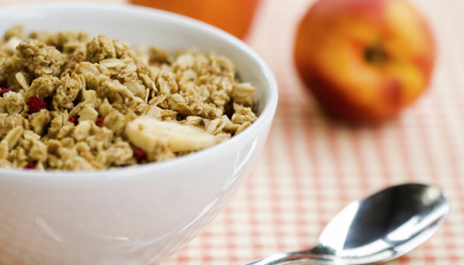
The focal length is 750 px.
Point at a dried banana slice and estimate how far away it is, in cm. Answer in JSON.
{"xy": [167, 135], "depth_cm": 26.6}
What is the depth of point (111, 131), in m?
0.27
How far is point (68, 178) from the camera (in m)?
0.24
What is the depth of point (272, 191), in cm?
38.6
